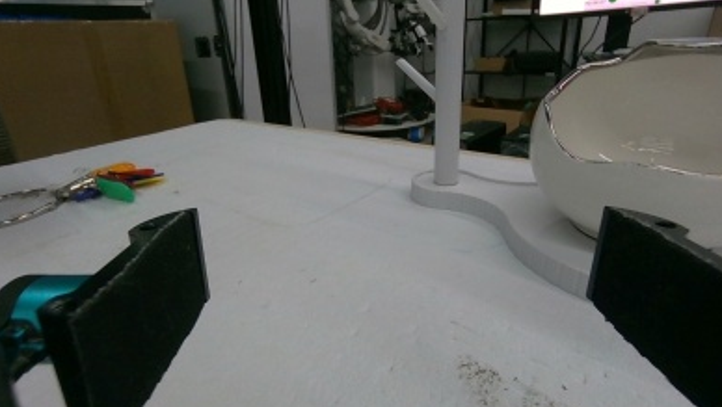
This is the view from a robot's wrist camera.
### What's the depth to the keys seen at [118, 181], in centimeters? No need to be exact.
39 cm.

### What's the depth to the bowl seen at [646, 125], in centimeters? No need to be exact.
26 cm.

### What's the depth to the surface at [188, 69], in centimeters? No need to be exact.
231 cm.

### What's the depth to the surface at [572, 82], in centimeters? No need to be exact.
26 cm.

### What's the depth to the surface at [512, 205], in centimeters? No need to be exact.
29 cm.

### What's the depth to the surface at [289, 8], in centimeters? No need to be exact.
226 cm.

